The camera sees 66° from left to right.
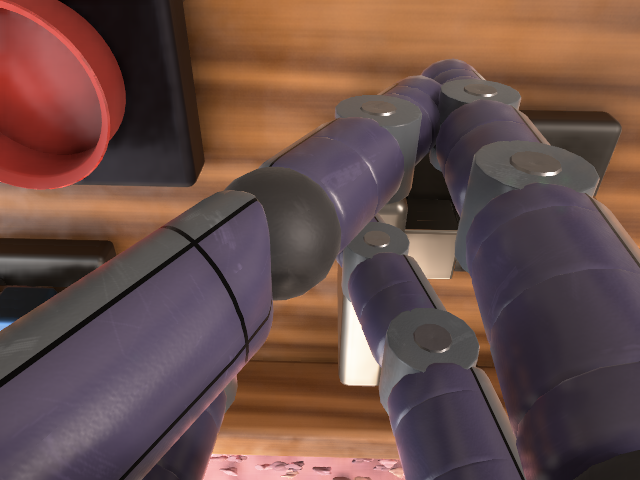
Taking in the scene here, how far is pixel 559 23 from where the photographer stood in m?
0.370

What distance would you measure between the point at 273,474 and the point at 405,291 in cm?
68.8

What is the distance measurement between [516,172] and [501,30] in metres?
0.340

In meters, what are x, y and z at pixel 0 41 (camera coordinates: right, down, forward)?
(-0.218, -0.135, 0.336)

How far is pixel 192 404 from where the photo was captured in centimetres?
5.8

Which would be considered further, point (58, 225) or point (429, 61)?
point (58, 225)

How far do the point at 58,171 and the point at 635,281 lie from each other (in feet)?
1.255

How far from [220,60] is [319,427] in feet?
1.228

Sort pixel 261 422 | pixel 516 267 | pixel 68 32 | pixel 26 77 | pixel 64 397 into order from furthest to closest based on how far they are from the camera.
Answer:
pixel 261 422
pixel 26 77
pixel 68 32
pixel 516 267
pixel 64 397

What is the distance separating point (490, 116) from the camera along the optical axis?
10.5 cm

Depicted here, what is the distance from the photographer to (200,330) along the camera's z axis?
59mm

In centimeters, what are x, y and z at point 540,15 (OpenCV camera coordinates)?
(16.4, -16.7, 36.7)

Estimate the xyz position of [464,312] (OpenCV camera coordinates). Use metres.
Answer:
(0.160, 0.080, 0.547)

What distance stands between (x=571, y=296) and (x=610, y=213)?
27 millimetres

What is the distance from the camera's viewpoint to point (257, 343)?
0.070m

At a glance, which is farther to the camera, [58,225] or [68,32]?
[58,225]

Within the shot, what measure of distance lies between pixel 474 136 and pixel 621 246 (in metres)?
0.042

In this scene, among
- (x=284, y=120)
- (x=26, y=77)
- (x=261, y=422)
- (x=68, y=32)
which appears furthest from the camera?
(x=261, y=422)

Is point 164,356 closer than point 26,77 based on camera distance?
Yes

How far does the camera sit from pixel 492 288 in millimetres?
71

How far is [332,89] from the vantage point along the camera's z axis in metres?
0.403

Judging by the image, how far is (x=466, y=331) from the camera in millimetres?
115

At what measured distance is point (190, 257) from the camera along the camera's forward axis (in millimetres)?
63
